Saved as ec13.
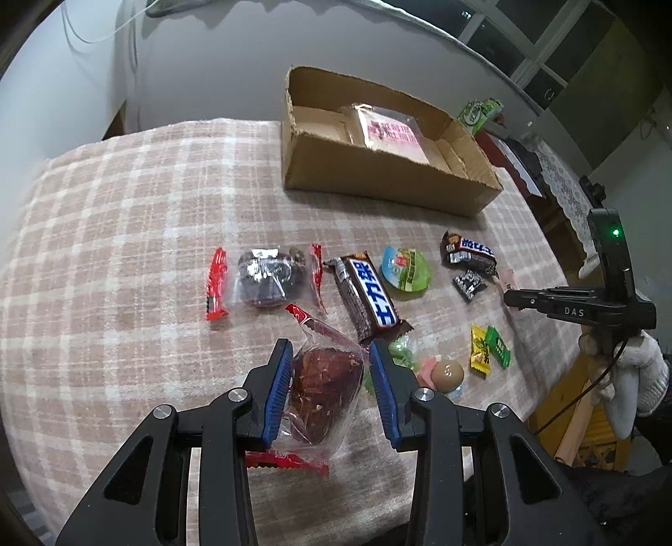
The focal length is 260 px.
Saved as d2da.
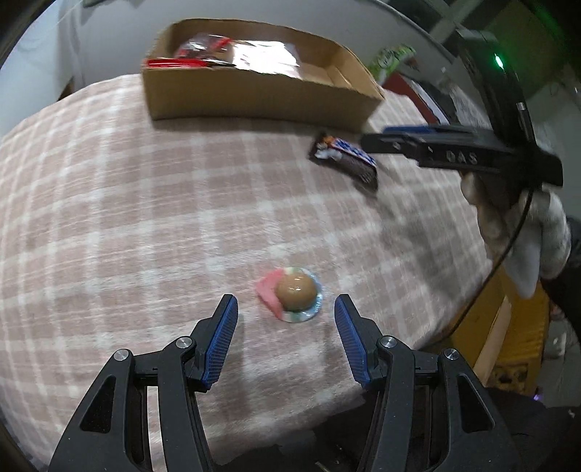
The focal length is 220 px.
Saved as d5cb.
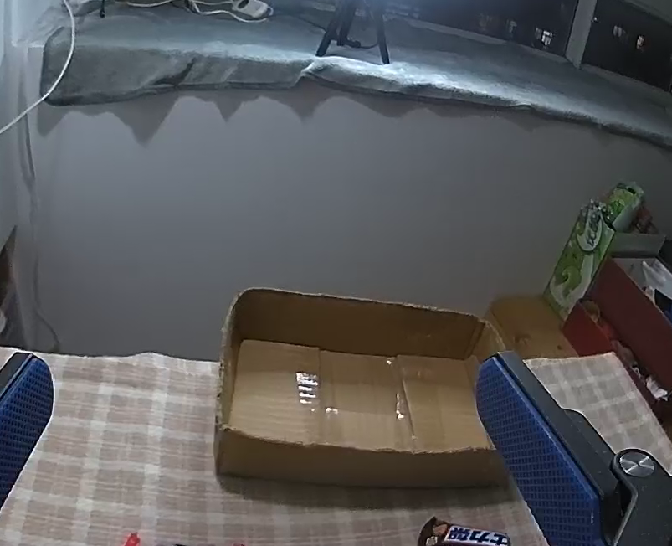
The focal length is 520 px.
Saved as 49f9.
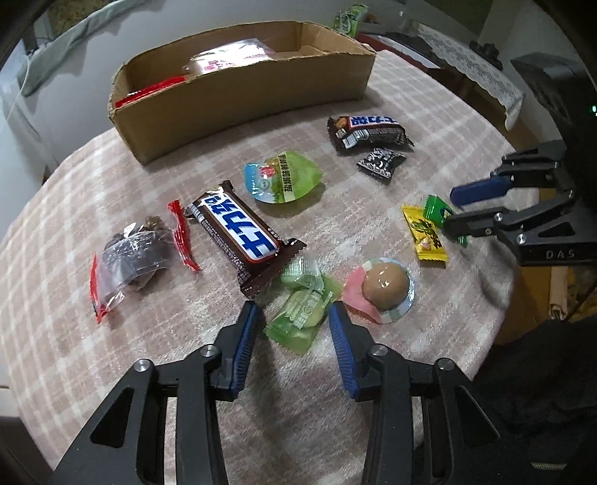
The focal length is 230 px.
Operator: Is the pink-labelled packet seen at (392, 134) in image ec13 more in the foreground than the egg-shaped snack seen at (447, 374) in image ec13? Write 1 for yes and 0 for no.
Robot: 0
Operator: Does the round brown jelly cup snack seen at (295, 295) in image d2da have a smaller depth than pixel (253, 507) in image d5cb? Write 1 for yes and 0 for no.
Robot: 1
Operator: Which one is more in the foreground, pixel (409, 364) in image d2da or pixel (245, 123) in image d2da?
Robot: pixel (409, 364) in image d2da
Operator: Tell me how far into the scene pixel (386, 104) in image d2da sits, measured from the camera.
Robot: roughly 12.8 in
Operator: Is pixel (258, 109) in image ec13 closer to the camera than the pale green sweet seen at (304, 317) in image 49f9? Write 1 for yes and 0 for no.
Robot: 0
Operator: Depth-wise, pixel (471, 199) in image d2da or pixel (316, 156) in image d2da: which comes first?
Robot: pixel (471, 199) in image d2da
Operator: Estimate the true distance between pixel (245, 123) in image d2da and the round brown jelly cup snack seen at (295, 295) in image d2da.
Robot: roughly 6.8 in
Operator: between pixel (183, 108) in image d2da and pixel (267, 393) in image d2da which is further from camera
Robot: pixel (183, 108) in image d2da
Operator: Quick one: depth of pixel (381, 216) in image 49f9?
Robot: roughly 6.1 in
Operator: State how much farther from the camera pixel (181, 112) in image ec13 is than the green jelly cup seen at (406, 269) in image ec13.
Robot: roughly 12.1 in
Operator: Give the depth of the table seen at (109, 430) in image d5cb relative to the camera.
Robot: roughly 15.0 in
